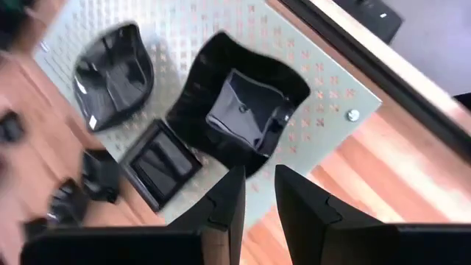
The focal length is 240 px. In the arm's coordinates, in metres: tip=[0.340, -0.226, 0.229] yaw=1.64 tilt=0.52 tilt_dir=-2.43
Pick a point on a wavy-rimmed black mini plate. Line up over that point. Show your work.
Wavy-rimmed black mini plate: at (239, 110)
Going straight down, the gripper lands at: (288, 159)
Offset right in the picture: about -0.036 m
Offset up in the picture: about 0.040 m
Picture right, in the arm's axes = (cos(yaw), sin(yaw)) = (cos(1.64), sin(1.64)) = (-0.069, 0.998)
Picture up, in the arm's axes = (-sin(yaw), cos(yaw)) = (-0.998, -0.069)
Move = offset right * picture right + offset up * picture up = -0.036 * (-0.069, 0.998) + 0.040 * (-0.998, -0.069) = (-0.037, -0.039) m
Goal = tip + move = (0.340, -0.226) + (-0.037, -0.039) = (0.303, -0.265) m
Distance to move = sqrt((-0.037)^2 + (-0.039)^2) = 0.054 m
Lined up before moving (within 0.02 m)? 0.054 >= 0.02, so no
